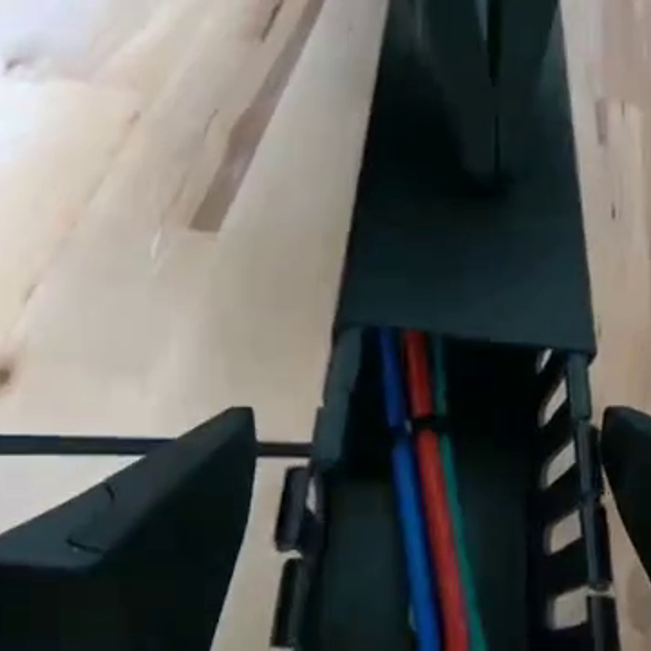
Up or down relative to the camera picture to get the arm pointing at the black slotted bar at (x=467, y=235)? Camera frame says up.
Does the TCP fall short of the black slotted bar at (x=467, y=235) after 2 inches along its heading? no
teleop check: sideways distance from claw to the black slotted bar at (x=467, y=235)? Just about 0.3 inches to the right.
